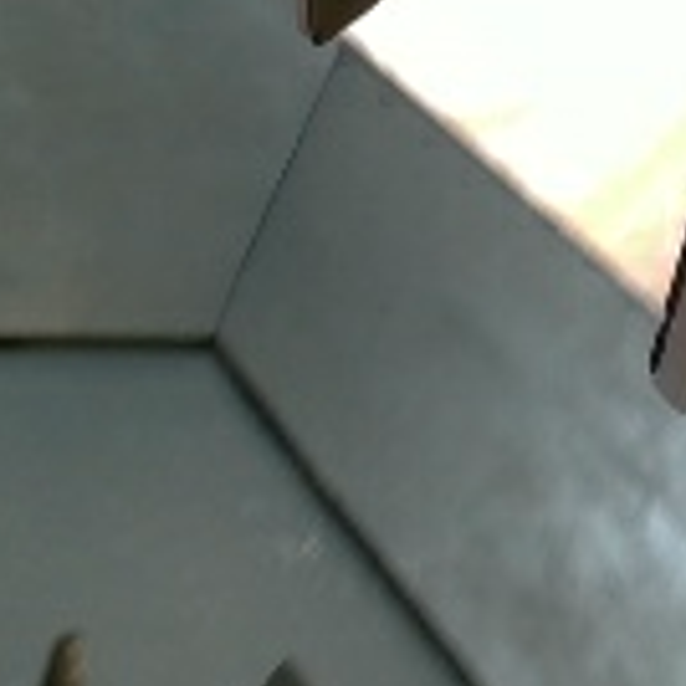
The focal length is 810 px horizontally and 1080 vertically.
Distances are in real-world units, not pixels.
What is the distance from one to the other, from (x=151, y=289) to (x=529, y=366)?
221mm

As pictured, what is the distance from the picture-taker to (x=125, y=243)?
0.467 meters

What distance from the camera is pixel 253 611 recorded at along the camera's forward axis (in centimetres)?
36.8

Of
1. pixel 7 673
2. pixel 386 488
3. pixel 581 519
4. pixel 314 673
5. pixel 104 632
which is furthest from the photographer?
pixel 386 488

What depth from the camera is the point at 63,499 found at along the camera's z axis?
36.4cm

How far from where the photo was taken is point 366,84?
1.954 feet

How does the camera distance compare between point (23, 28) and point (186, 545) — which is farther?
point (23, 28)

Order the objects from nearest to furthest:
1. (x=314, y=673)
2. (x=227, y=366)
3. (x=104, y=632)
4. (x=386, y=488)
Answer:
(x=104, y=632) < (x=314, y=673) < (x=386, y=488) < (x=227, y=366)

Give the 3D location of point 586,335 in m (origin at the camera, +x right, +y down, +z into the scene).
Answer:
(0.145, -0.003, 0.465)

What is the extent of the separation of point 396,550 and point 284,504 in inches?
2.47

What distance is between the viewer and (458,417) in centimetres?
45.4

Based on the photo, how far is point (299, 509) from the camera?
17.33 inches

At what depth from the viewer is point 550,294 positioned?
1.585 ft

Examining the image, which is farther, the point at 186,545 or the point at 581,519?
the point at 581,519

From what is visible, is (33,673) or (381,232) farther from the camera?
(381,232)

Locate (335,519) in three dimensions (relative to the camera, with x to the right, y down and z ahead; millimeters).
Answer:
(-3, 73, 449)

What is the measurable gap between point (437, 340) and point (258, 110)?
17.9 centimetres

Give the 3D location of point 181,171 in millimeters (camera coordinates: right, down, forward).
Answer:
(-96, -78, 501)

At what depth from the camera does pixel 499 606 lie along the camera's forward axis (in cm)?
40.0

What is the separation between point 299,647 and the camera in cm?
36.5

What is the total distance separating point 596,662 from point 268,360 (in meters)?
0.229

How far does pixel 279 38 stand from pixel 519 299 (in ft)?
0.746

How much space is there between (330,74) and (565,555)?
334 mm
